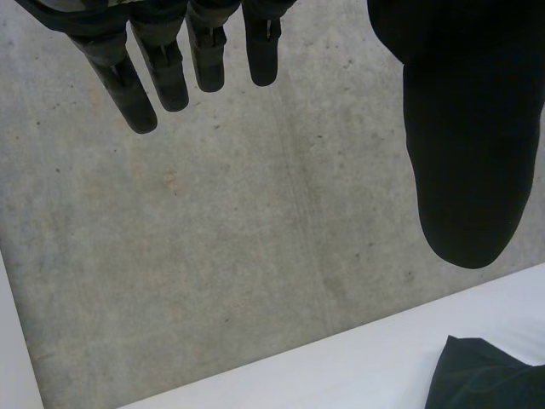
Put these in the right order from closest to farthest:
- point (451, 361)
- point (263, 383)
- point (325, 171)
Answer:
point (451, 361)
point (263, 383)
point (325, 171)

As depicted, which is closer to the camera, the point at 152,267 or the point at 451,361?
the point at 451,361

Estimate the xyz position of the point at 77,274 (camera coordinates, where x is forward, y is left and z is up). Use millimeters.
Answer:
(632, 374, -129)

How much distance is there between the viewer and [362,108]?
746 millimetres

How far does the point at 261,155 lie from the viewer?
70.1 cm

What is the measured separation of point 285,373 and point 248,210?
1.054ft

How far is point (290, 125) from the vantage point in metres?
0.71

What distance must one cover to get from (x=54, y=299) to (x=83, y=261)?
0.286 ft

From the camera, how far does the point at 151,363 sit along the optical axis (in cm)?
65.7

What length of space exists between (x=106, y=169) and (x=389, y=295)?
65.6 centimetres

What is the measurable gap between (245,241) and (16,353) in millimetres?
445

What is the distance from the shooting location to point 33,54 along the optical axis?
617 mm

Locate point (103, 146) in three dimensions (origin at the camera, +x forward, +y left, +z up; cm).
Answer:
(64.1, 32.8, 11.8)

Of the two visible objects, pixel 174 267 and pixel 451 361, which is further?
pixel 174 267

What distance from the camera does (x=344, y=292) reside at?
2.415 ft

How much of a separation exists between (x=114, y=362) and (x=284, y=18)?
785 millimetres

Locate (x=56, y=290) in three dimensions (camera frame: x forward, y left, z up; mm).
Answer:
(625, 409, -158)

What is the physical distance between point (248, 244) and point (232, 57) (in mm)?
391

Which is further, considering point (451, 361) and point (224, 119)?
point (224, 119)

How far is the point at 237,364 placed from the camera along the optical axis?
0.69 metres

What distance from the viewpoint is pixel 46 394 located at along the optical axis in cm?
62.1

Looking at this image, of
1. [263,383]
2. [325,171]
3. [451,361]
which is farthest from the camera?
[325,171]

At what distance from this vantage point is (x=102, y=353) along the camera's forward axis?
640 mm
